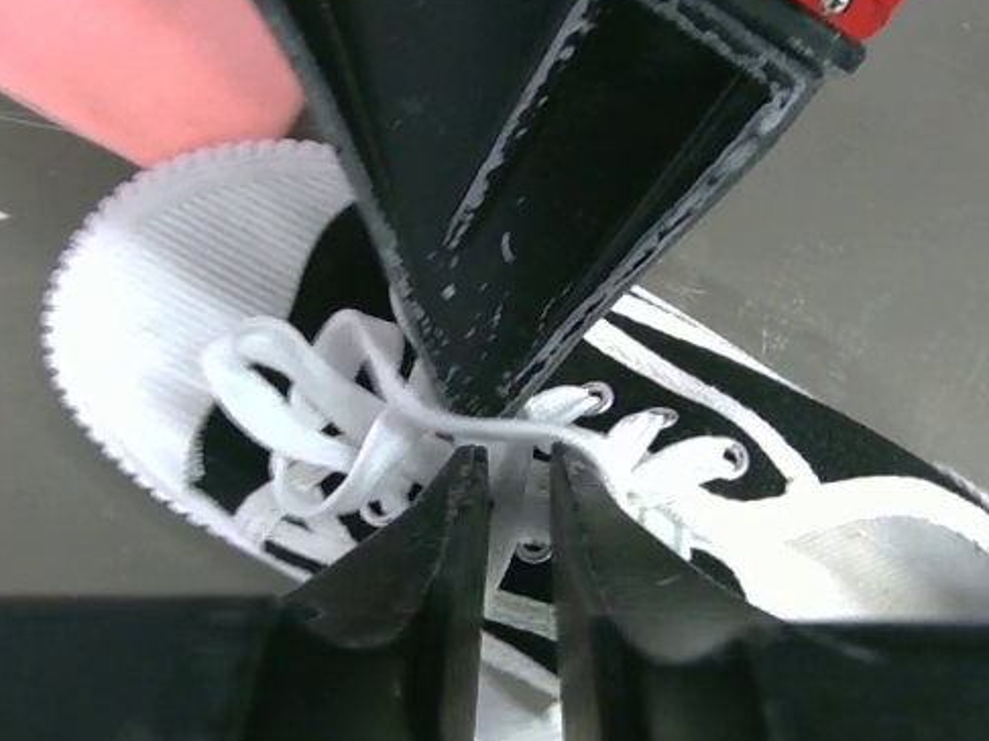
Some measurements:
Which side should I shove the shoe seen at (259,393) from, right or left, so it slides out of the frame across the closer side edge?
right

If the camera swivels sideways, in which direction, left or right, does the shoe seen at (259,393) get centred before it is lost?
left

